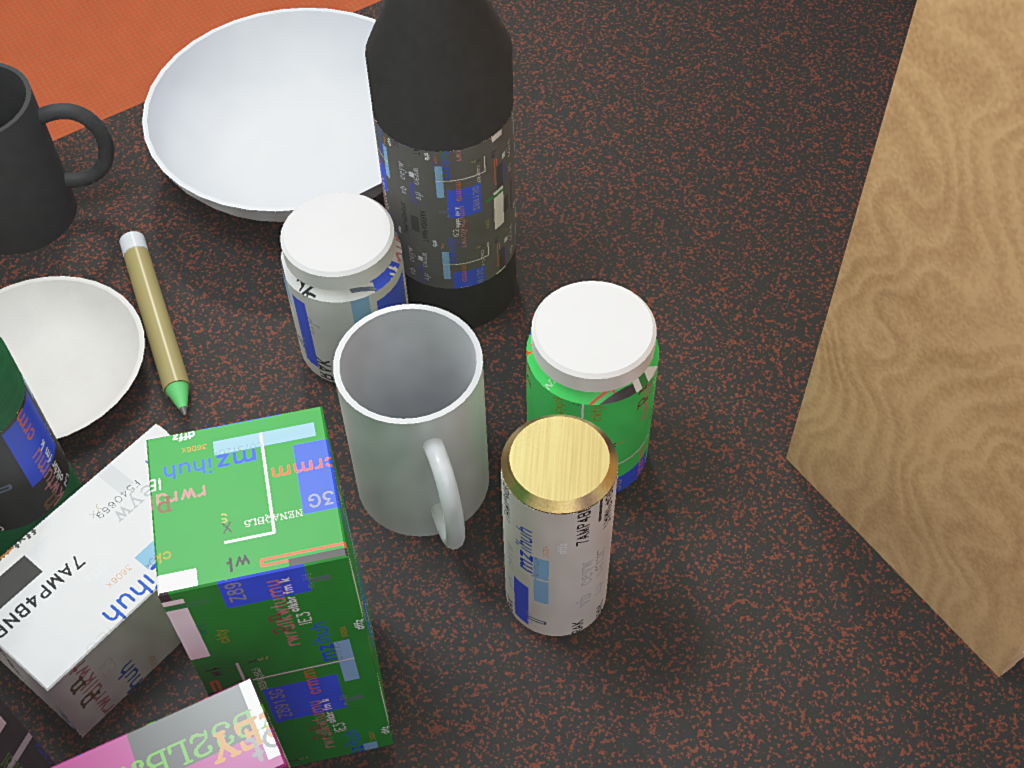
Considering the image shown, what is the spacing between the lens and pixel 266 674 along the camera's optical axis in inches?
21.91

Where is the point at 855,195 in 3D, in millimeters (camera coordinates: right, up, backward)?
(227, 124, -865)

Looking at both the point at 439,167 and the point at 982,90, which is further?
the point at 439,167

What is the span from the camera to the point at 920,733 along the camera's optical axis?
0.65m

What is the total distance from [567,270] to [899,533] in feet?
0.88

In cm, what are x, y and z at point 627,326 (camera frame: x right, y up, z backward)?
(5.8, 2.9, -65.5)

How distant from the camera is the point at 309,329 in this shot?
0.74 metres

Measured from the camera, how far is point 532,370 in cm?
66.4

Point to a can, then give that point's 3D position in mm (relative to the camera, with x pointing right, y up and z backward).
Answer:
(557,522), at (20, -62, -583)

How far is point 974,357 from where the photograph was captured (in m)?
0.56

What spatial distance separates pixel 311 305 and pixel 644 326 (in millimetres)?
188

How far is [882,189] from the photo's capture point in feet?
1.83

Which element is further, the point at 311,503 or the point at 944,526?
the point at 944,526

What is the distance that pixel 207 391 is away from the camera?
2.555ft

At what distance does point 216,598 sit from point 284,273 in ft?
0.88

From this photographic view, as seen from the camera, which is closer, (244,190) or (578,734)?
(578,734)

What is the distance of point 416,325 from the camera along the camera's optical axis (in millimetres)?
683

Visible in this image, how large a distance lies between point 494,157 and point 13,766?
0.38 metres
